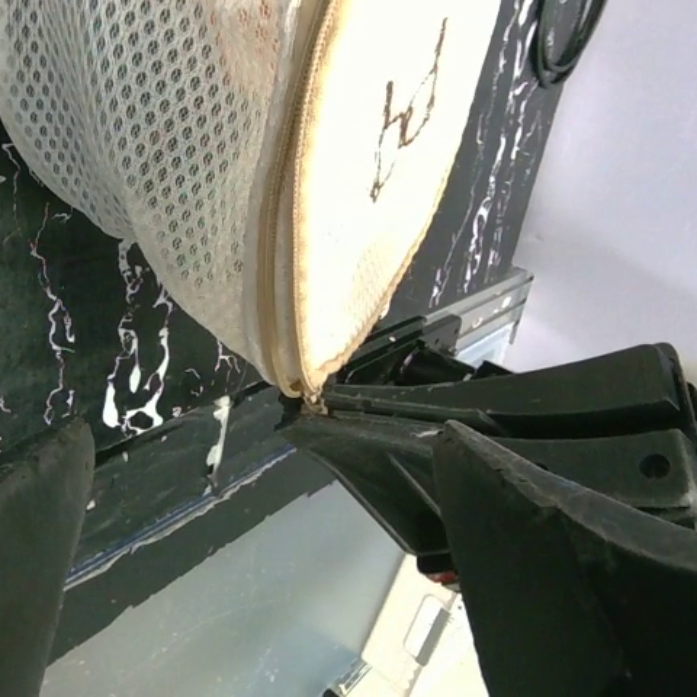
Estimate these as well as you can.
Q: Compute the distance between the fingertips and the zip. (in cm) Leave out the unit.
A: 4.5
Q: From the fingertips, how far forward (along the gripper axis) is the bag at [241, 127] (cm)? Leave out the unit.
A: 5.9
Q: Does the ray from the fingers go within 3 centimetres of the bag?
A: no
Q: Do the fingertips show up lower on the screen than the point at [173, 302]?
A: yes
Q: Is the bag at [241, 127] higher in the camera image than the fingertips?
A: yes
